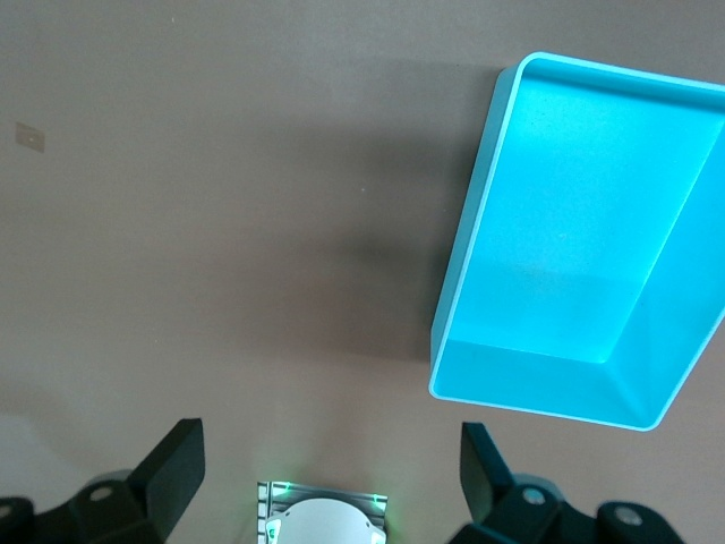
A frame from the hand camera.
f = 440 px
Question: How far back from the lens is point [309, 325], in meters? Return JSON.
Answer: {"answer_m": 0.535}

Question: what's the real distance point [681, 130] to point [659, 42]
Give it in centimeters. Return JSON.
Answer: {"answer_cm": 8.5}

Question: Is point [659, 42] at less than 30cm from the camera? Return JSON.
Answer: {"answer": false}

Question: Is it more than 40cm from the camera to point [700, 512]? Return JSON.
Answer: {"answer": true}

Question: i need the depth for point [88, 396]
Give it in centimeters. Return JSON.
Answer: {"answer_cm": 60.2}

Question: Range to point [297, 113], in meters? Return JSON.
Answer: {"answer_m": 0.431}

